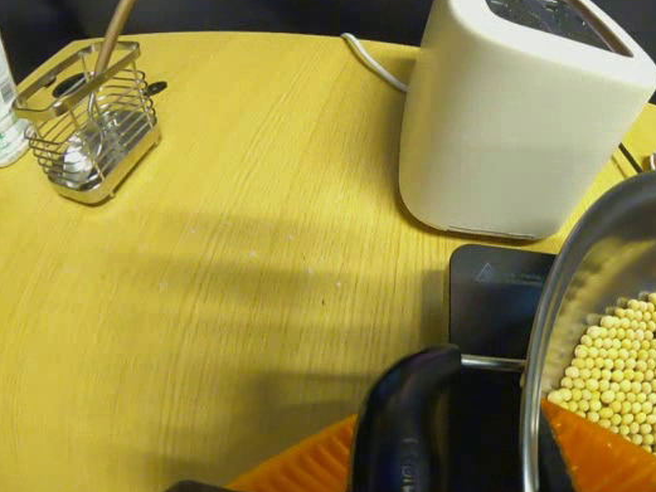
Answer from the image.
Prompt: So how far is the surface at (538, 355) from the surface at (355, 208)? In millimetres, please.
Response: 200 millimetres

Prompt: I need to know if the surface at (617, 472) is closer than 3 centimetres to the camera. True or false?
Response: false

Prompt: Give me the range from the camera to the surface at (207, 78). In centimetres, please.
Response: Looks like 40.1 centimetres.

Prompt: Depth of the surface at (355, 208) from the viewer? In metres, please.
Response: 0.282 metres.

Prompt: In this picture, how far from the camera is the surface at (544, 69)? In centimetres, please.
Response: 14.4 centimetres.

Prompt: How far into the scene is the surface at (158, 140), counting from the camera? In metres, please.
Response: Roughly 0.330 metres.

